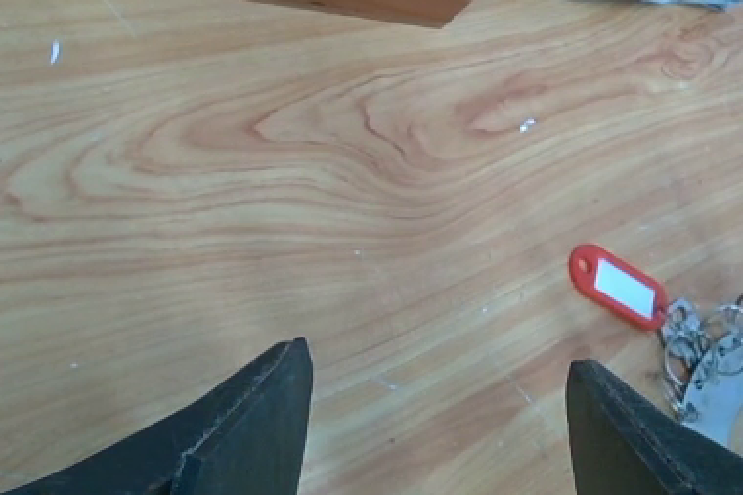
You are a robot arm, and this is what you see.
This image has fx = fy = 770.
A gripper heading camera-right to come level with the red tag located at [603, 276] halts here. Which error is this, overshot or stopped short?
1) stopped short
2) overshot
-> 1
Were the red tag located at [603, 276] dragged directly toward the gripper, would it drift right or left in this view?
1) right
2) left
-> 2
